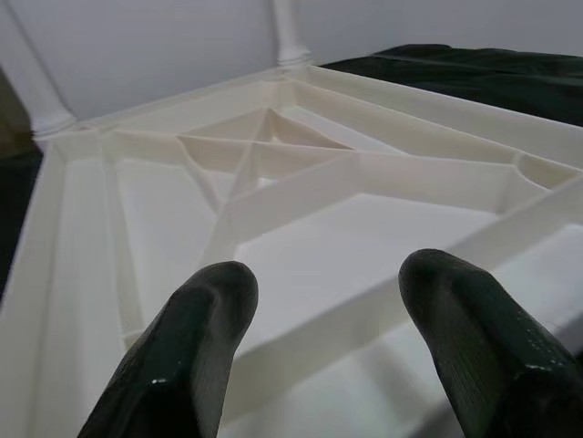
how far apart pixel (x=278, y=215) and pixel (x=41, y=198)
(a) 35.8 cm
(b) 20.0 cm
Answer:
(b) 20.0 cm
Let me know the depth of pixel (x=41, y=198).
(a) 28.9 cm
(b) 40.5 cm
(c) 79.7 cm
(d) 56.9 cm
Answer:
(a) 28.9 cm
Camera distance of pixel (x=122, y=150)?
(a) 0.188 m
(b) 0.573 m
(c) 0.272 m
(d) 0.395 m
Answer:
(d) 0.395 m
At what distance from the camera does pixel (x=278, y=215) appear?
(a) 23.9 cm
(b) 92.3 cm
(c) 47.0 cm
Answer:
(a) 23.9 cm
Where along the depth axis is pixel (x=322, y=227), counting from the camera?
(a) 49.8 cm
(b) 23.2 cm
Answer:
(b) 23.2 cm
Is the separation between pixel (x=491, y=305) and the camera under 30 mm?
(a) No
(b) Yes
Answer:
(a) No
